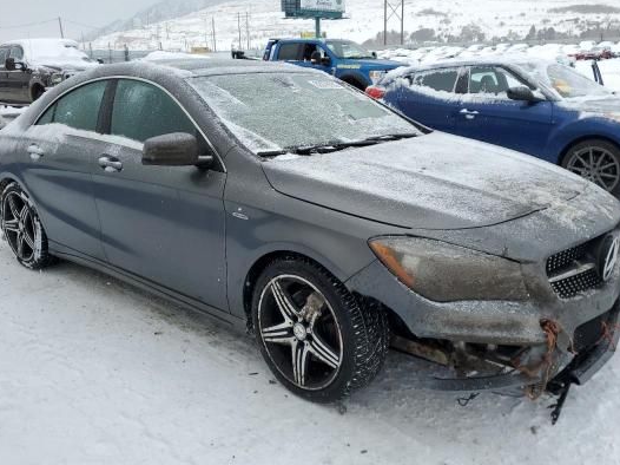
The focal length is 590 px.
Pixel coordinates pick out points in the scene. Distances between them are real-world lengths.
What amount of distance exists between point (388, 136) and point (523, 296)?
1.60m

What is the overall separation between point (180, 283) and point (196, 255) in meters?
0.25

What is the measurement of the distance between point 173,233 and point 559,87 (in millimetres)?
5567

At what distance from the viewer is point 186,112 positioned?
10.6ft

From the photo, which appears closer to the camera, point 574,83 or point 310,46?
point 574,83

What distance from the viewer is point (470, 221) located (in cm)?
244

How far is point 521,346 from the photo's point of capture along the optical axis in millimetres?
2365

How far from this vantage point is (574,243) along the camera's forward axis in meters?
2.50

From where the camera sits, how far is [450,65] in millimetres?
7808

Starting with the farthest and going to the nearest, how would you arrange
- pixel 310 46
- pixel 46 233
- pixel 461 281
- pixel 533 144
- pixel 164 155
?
pixel 310 46, pixel 533 144, pixel 46 233, pixel 164 155, pixel 461 281

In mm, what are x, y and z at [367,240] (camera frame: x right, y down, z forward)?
(240, 32, 2481)

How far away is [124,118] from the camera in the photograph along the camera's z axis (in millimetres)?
3670

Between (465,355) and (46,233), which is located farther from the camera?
(46,233)

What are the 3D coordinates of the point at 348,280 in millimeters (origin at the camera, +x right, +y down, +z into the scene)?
(163, 203, 2517)

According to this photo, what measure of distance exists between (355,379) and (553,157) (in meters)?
5.05

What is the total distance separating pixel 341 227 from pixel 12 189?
323cm

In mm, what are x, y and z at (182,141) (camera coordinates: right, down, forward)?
(-637, -454, 2954)

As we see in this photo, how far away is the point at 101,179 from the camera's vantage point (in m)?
3.69

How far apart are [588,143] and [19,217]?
18.7 feet

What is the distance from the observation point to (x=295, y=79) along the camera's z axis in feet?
12.6

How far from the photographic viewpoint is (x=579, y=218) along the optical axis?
2652mm

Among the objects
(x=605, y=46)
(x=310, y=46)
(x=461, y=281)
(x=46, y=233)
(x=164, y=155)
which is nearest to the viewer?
(x=461, y=281)
